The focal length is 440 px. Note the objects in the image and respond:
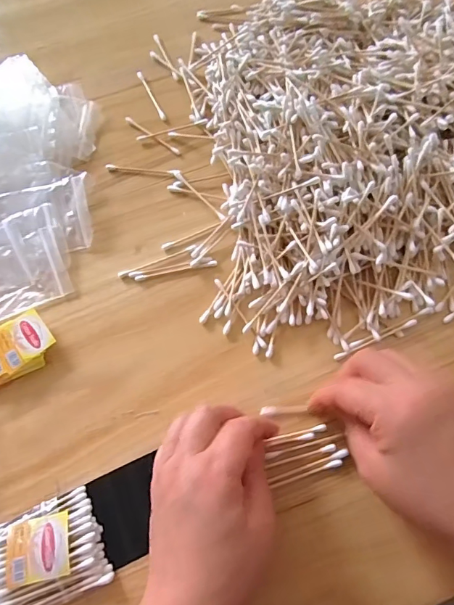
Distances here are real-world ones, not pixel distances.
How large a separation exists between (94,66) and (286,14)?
212 millimetres

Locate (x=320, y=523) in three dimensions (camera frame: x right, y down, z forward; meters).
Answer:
(0.064, 0.152, 0.304)

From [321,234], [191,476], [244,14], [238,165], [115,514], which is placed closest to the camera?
[191,476]

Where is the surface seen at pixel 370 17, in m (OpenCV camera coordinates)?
(0.149, -0.297, 0.458)

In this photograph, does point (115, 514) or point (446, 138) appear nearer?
point (115, 514)

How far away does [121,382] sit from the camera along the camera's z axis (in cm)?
34.5

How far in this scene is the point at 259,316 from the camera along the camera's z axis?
0.356 m

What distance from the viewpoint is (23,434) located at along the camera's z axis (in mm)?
336

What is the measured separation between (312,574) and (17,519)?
0.677 ft

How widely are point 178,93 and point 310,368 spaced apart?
310mm

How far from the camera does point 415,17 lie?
469 millimetres

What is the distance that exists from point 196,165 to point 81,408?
242 millimetres

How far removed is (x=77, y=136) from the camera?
0.430 metres

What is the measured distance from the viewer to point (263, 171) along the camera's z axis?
14.75 inches

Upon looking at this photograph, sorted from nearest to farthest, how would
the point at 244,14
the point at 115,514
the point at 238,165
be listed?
the point at 115,514, the point at 238,165, the point at 244,14

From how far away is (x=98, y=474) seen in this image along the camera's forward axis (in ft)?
1.046

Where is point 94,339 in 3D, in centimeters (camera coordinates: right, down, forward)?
(-10.8, 3.0, 35.8)

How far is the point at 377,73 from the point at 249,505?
0.391m

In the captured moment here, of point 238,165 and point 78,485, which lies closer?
point 78,485

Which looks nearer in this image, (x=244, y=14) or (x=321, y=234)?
(x=321, y=234)

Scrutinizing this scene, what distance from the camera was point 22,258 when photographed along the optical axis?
1.253ft

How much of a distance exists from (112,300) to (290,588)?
249mm

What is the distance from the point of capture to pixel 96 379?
0.346 meters
